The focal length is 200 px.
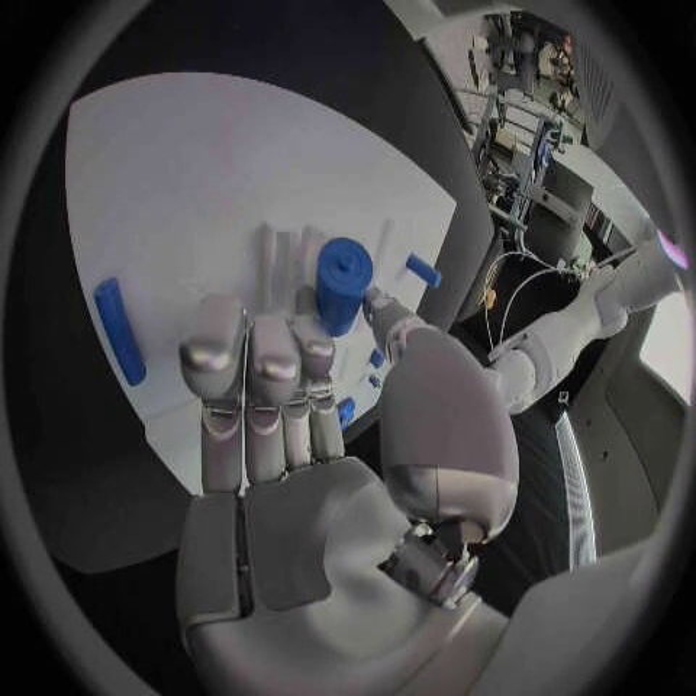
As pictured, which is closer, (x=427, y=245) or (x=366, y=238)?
(x=366, y=238)

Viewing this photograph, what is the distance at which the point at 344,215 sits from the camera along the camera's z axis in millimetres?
136

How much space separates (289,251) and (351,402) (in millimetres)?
249

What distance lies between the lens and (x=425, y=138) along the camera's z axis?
0.458 feet

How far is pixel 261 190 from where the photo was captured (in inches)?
3.63

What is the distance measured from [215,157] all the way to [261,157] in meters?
0.025

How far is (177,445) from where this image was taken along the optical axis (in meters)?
0.133

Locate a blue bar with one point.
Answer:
(119,329)

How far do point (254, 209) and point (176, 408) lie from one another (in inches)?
5.22

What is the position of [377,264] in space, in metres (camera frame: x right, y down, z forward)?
(0.037, -0.067, 0.190)

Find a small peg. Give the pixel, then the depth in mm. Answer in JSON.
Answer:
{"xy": [422, 268], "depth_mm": 201}

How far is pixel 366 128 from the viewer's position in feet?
0.347

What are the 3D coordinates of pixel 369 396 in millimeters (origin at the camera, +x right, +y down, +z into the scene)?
(57, 84, 401)

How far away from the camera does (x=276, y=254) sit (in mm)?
114

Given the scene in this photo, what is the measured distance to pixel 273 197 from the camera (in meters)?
0.099

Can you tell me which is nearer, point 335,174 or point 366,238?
point 335,174

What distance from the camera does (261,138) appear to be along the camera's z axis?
0.248 ft

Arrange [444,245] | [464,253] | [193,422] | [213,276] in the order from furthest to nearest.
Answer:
[464,253] → [444,245] → [193,422] → [213,276]

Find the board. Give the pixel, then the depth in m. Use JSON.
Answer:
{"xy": [190, 176], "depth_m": 0.064}

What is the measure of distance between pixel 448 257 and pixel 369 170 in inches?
10.24
